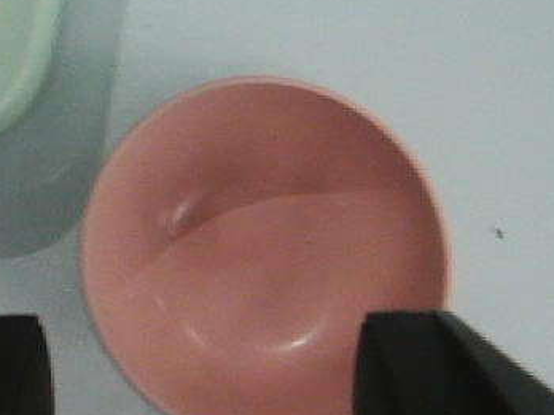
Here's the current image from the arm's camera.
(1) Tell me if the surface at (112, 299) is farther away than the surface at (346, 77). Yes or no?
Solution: no
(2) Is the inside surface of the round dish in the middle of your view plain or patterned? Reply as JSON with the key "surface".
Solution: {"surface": "plain"}
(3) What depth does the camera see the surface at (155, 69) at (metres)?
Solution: about 0.360 m
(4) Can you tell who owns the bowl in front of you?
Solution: No, the photo doesn't show who owns the bowl.
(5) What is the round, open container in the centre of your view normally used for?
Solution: Holding food
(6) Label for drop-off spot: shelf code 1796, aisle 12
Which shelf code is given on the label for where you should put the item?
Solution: Shelf code 1796
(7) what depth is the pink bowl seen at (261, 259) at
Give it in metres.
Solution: about 0.337 m
